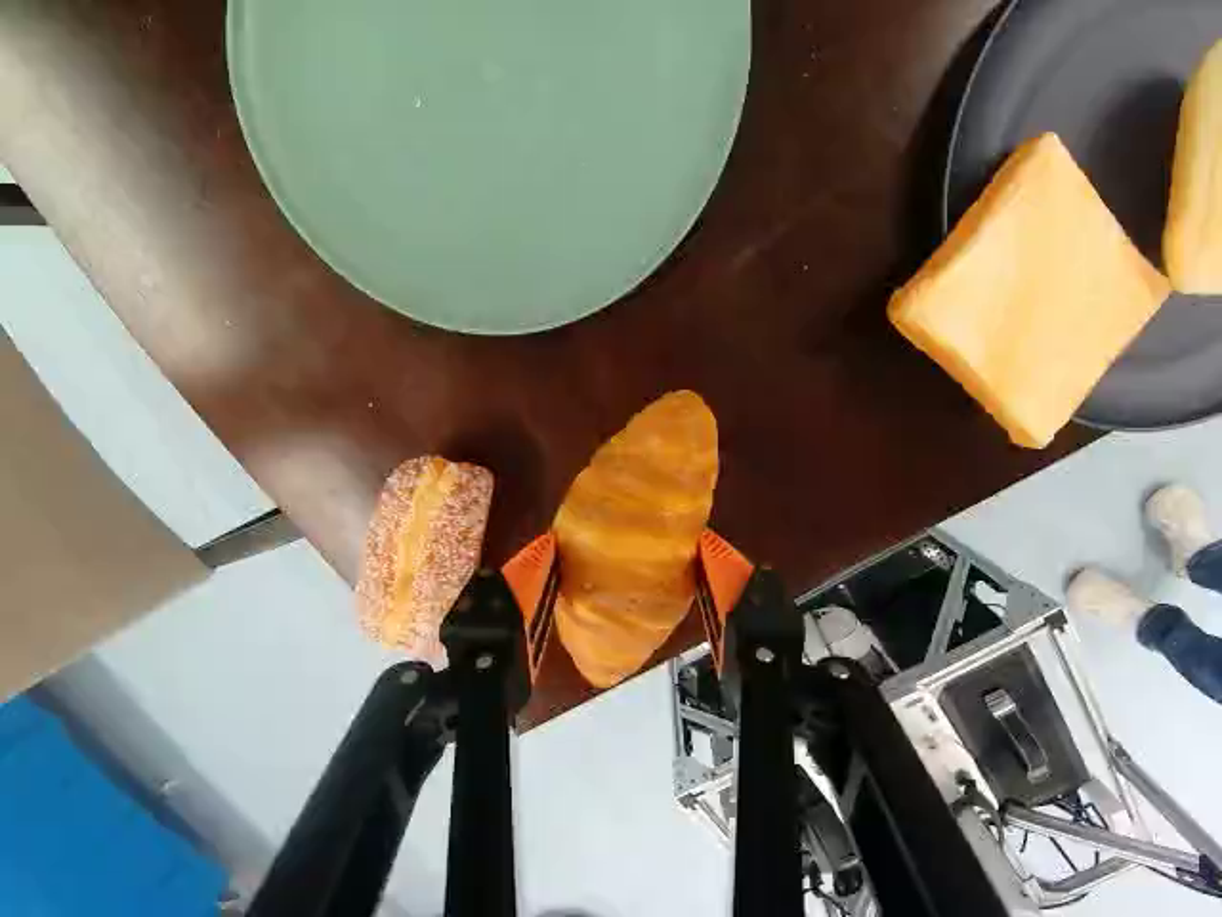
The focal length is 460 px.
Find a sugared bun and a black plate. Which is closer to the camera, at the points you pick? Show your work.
Sugared bun: at (430, 516), depth ≈ 24.6 cm
Black plate: at (1093, 71), depth ≈ 21.0 cm
Comparison: 21.0 < 24.6
Closer: black plate
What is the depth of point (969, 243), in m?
0.21
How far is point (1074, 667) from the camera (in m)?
0.54
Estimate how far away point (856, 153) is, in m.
0.23
